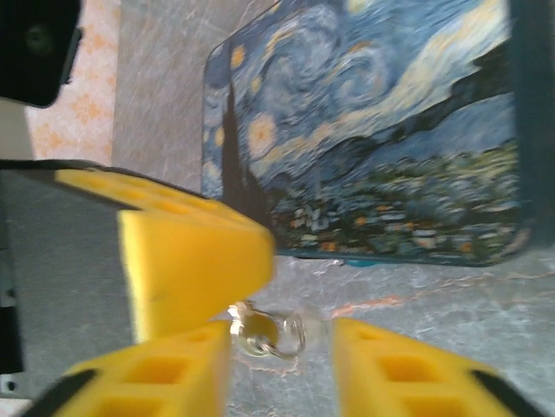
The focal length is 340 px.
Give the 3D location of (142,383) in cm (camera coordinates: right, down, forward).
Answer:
(-2.6, 3.4, 6.4)

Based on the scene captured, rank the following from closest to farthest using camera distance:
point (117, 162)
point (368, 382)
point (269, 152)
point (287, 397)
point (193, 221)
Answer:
point (368, 382) < point (193, 221) < point (269, 152) < point (287, 397) < point (117, 162)

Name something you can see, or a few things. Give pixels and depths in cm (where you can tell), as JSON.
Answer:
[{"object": "glossy painted tin", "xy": [364, 130], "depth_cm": 12.9}, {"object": "key", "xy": [257, 334]}]

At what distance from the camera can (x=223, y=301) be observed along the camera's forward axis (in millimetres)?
87

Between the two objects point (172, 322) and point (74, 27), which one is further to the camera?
point (74, 27)

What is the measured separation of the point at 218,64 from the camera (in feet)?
0.69

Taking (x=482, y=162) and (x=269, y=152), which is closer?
(x=482, y=162)

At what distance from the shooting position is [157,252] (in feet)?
0.25

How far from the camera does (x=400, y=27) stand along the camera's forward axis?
0.12m

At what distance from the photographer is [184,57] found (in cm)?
41.9

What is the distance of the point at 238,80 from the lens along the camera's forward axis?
0.19 m

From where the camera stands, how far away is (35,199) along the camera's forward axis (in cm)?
7.8

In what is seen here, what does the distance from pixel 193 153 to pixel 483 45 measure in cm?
32.8

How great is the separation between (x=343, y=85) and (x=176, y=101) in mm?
341

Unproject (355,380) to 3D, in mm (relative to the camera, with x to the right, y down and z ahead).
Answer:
(14, 33, 63)

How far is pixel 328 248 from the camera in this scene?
0.14 m

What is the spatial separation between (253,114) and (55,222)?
12.2 cm

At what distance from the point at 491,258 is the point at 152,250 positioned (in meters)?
0.09
